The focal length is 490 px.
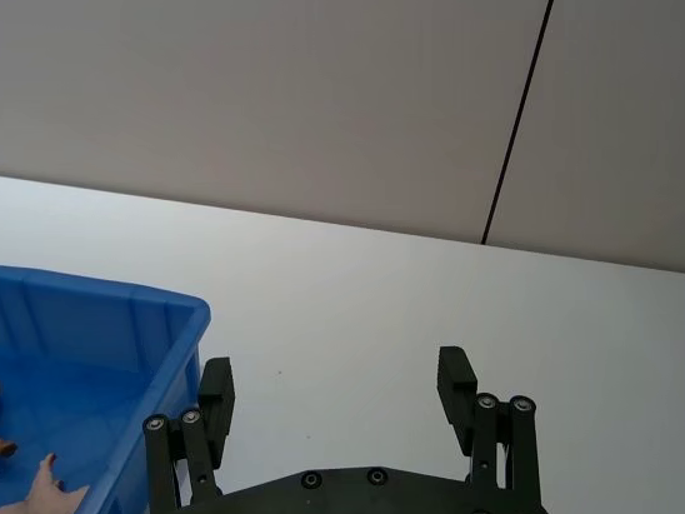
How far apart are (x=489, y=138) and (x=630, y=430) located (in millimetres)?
267

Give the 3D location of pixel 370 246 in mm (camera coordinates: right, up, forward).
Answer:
(28, 10, 502)

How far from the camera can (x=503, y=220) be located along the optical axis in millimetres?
512

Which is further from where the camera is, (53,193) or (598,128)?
(53,193)

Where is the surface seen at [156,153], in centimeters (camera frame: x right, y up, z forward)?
(-20.3, 11.4, 52.6)

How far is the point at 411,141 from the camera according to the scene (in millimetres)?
479

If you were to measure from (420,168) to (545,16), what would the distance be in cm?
16.7

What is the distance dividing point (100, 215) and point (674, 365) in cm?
54.5

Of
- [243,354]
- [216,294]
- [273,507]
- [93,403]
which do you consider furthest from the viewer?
[216,294]

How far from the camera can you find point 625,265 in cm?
51.0

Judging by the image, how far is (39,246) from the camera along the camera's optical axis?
0.454m

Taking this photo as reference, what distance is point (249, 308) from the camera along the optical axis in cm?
41.5

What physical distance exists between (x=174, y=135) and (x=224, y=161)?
0.194 ft

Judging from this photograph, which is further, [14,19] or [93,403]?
[14,19]

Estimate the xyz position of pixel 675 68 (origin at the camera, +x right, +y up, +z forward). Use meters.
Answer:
(0.274, 0.156, 0.408)

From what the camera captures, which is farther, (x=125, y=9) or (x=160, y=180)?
(x=160, y=180)

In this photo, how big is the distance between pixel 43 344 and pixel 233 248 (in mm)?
190

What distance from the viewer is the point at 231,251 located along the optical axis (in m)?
0.477

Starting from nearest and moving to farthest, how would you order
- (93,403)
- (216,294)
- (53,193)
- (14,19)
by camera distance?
(93,403)
(216,294)
(14,19)
(53,193)

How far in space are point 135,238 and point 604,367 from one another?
0.432m

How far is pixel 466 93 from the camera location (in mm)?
445

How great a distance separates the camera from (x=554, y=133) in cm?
45.4

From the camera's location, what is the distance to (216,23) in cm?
44.2
